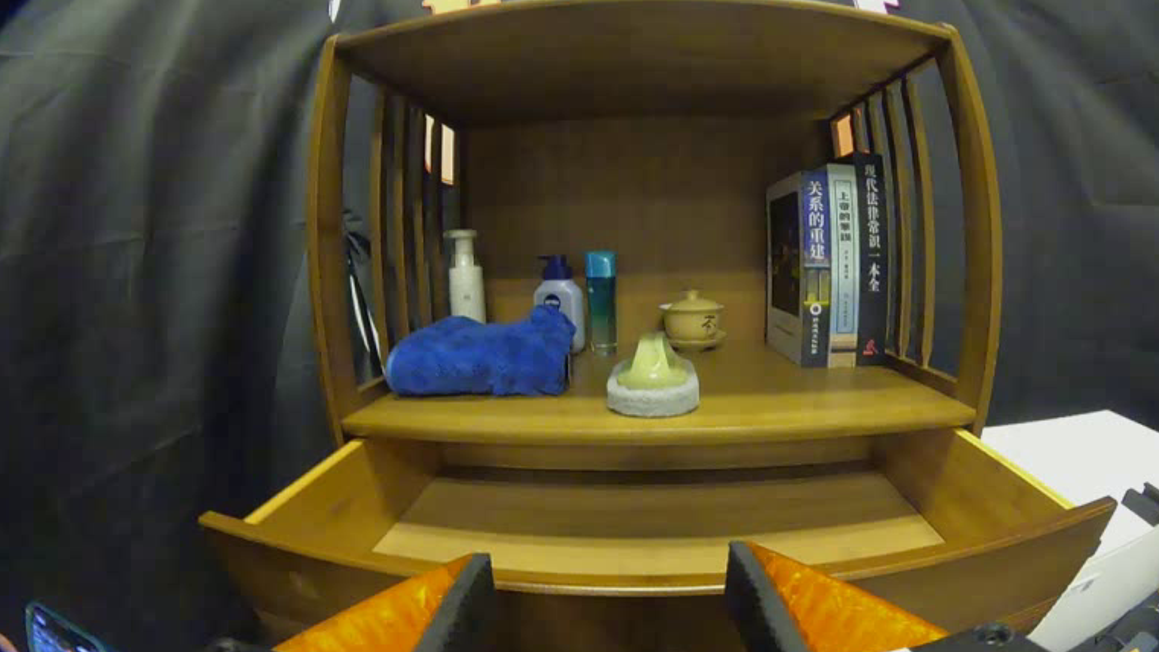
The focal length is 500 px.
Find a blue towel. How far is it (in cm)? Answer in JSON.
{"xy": [462, 357], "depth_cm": 42.6}
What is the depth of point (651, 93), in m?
0.534
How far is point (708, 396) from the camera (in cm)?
42.9
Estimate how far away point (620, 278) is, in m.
0.694
